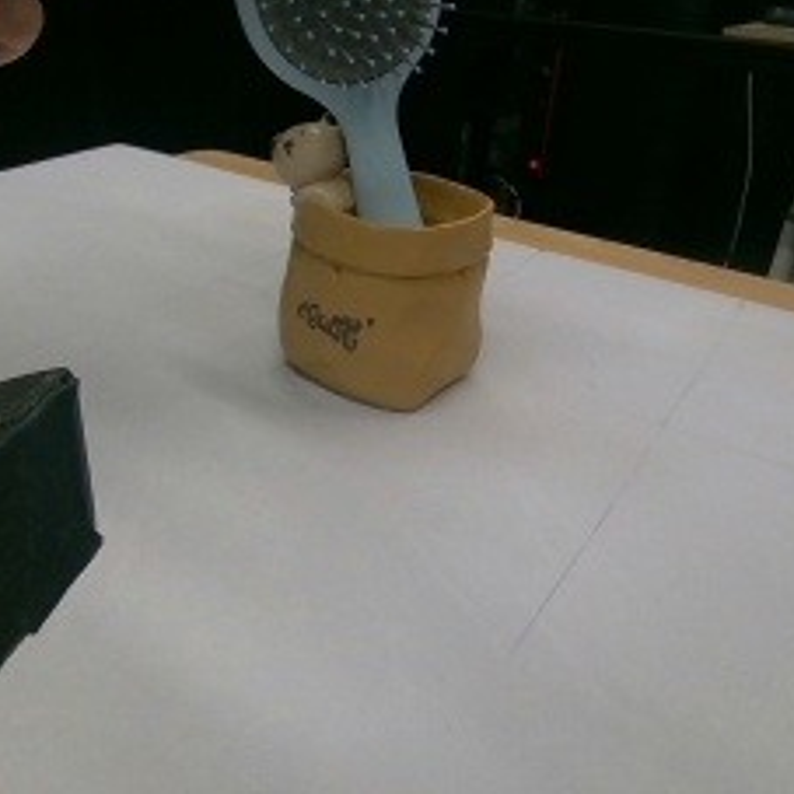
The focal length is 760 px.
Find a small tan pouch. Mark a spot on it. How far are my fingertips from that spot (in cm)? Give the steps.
Where the fingertips would meet: pixel (457, 418), depth ≈ 11.2 cm
Small tan pouch: pixel (379, 292), depth ≈ 27.5 cm
Ahead = object depth - fingertip depth = 27.5 - 11.2 = 16.3 cm
Right of the fingertips ≈ -1.5 cm
Down from the fingertips ≈ -3.6 cm
Straight-line distance = √(ahead² + right² + down²) = √(16.3² + (-1.5)² + (-3.6)²) = 16.8 cm
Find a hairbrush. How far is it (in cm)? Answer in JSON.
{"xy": [341, 12], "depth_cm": 24.2}
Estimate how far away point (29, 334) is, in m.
0.345
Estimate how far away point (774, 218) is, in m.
1.577
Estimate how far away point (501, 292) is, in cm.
40.9
